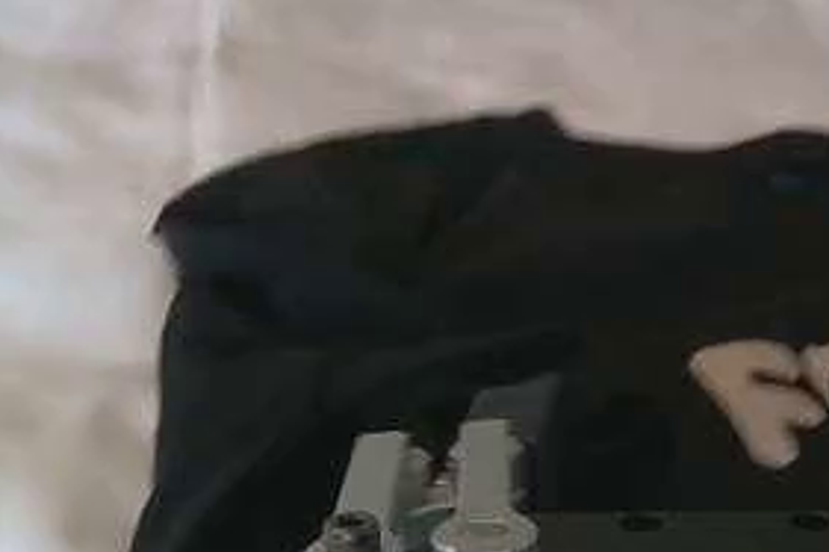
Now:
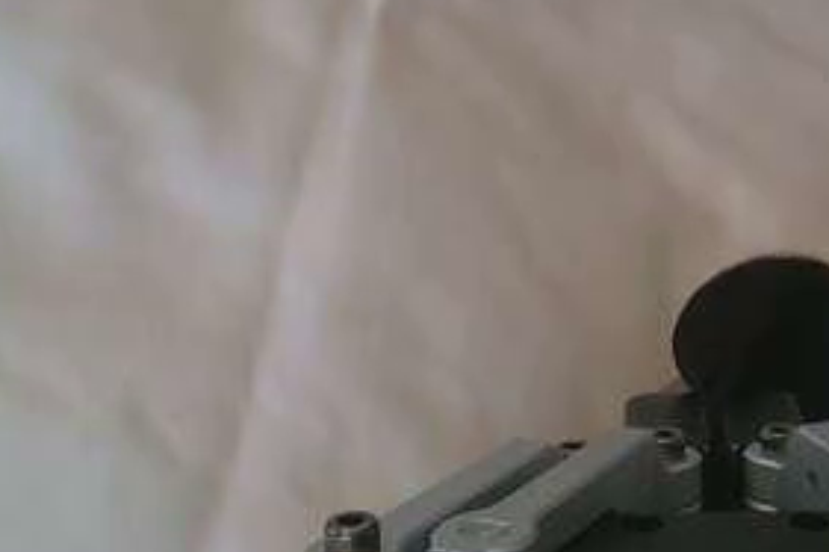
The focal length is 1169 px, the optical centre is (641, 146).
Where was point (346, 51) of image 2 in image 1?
[200, 74]
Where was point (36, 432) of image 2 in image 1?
[90, 216]
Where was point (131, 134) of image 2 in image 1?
[87, 125]
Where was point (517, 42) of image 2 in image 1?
[311, 53]
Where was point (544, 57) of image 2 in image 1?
[330, 56]
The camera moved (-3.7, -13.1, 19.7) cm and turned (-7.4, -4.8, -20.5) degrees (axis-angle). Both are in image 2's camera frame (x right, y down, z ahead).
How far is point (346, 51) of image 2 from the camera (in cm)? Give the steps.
Same point in image 1: (200, 74)
Lens distortion: small
Without the rotation = (200, 74) rotated by (7.4, 4.8, 20.5) degrees = (377, -206)
Parallax in y = -206 − 51 = -257 px
Pixels from centre = -206 − 146 = -352 px
Depth = (focal length × move down − pixels from centre × move ahead) / parallax = (1169 × (-13.1) − (-352) × 19.7) / (-257) = (-15313.9 − (-6934.4)) / (-257) = -8379.5 / (-257) = 32.6 cm
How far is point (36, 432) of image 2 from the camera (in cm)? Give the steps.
Same point in image 1: (90, 216)
Lens distortion: small
Without the rotation = (90, 216) rotated by (7.4, 4.8, 20.5) degrees = (235, -108)
Parallax in y = -108 − 432 = -540 px
Pixels from centre = -108 − 146 = -254 px
Depth = (focal length × move down − pixels from centre × move ahead) / parallax = (1169 × (-13.1) − (-254) × 19.7) / (-540) = (-15313.9 − (-5003.8)) / (-540) = -10310.1 / (-540) = 19.1 cm
